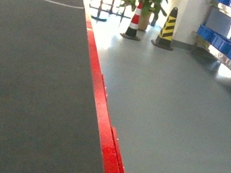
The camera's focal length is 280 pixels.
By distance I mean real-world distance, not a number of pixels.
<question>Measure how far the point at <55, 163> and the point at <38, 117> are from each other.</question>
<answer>13.9 cm.</answer>
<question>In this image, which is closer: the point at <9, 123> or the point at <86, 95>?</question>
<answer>The point at <9, 123>.</answer>
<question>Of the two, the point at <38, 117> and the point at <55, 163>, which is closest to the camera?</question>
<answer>The point at <55, 163>.</answer>
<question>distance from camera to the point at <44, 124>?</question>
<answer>56.4 cm.</answer>
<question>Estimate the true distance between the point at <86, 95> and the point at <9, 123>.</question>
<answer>21.7 cm.</answer>
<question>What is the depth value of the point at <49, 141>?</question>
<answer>51.6 cm.</answer>
